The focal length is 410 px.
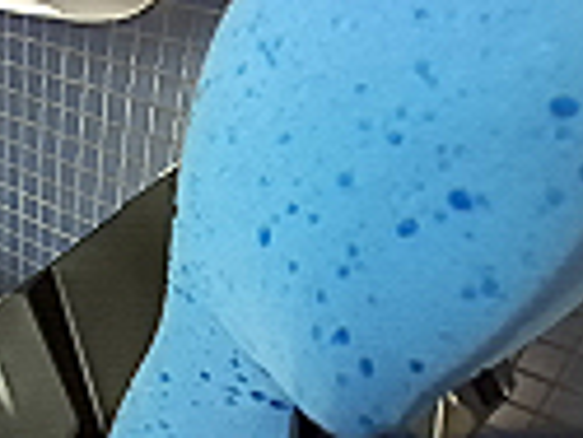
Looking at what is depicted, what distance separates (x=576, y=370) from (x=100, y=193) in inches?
31.33

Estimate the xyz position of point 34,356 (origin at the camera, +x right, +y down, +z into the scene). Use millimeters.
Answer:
(-323, 174, 485)

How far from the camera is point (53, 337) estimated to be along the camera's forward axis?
0.487 m

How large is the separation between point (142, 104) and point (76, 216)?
0.289 metres

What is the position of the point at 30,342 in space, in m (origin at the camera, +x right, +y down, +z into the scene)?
(-0.329, 0.156, 0.485)

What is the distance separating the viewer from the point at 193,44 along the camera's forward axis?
0.606 m

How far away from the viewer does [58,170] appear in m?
0.778

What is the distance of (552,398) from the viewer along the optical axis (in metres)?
0.565

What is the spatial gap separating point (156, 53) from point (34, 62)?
0.949 feet

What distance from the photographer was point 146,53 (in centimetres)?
64.1

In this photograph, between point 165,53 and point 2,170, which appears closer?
point 165,53

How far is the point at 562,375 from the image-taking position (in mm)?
554

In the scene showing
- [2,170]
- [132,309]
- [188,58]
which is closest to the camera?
[132,309]

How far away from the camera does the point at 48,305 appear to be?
50.0cm

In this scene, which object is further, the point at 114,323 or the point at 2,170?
the point at 2,170

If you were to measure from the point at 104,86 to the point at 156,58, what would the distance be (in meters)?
0.123

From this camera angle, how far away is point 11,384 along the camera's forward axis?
0.508m

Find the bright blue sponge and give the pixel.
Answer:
(403, 212)

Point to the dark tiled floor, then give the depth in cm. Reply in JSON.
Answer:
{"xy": [30, 151], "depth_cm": 79.6}
